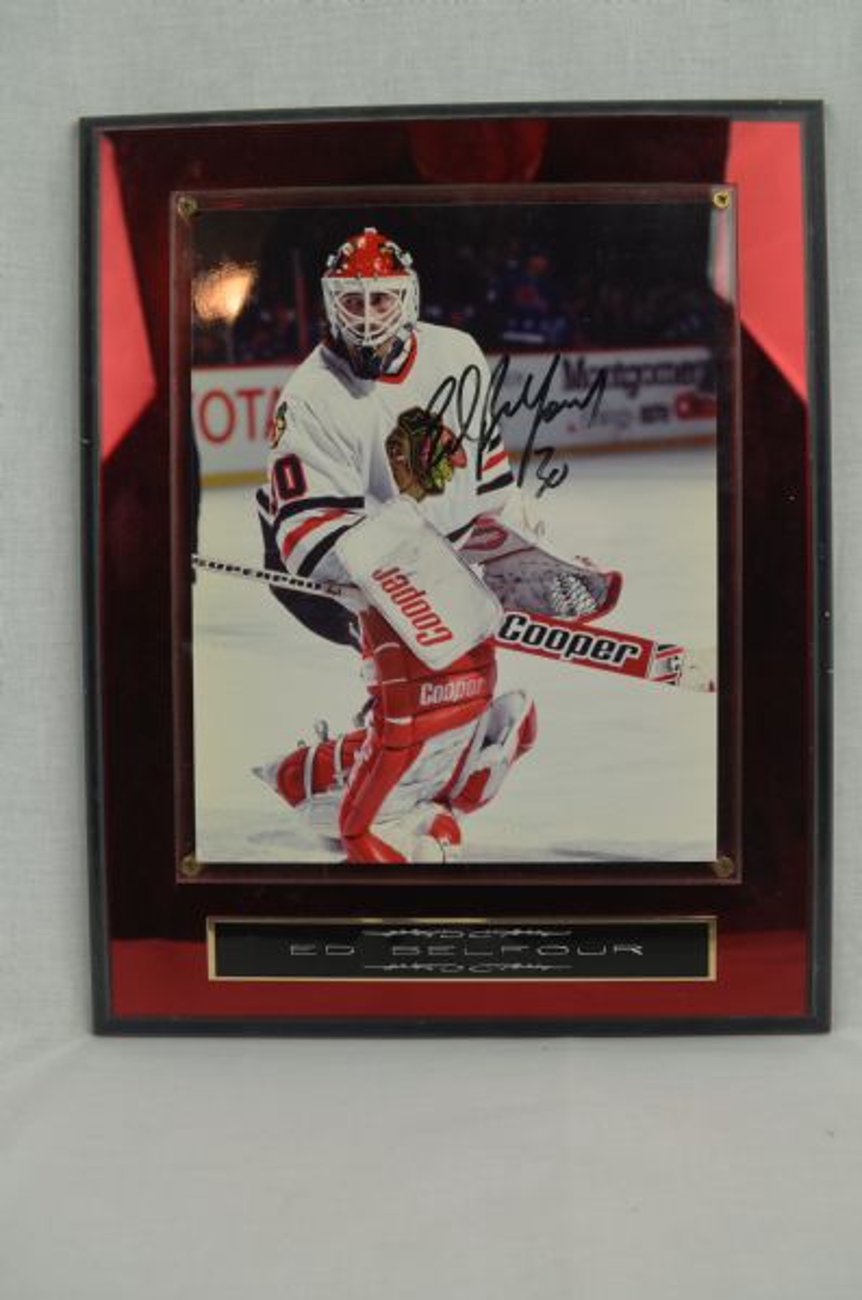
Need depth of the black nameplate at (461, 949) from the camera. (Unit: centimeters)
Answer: 65.6cm
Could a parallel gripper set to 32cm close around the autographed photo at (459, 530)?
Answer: yes
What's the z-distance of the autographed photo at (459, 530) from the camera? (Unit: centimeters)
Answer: 64.5cm
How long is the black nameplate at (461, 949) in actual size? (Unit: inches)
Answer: 7.7in
